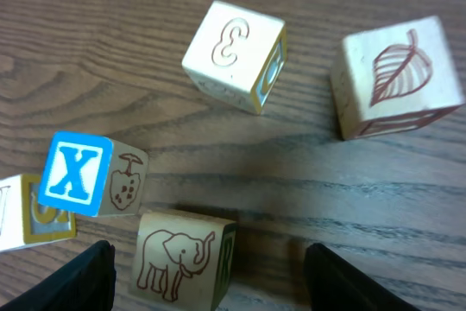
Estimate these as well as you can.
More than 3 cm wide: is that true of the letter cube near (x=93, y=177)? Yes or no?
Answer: Yes.
